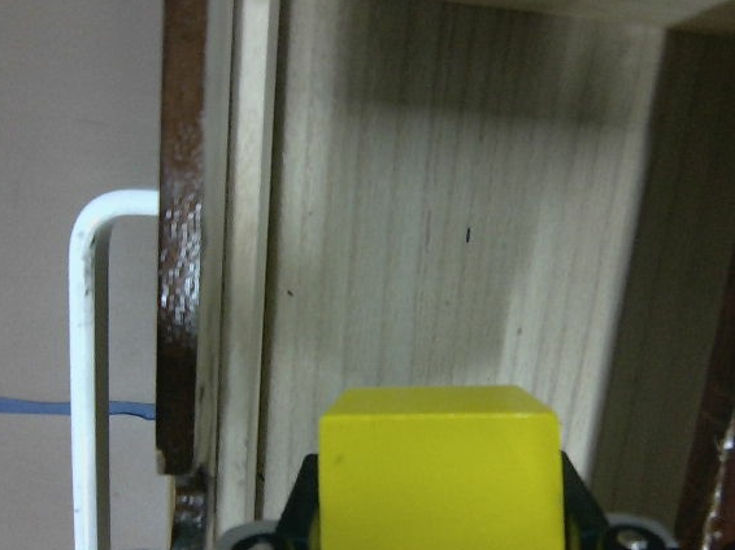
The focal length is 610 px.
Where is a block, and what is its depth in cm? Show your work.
Location: (440, 480)
Endpoints: (320, 481), (561, 481)
Apparent size = 561 − 320 = 241 px
Physical size ≈ 5.1 cm
Depth = focal length × physical size / apparent size = 610 × 5.1 / 241 = 12.9 cm
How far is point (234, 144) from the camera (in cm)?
16.0
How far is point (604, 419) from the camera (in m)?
0.242
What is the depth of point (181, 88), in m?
0.130
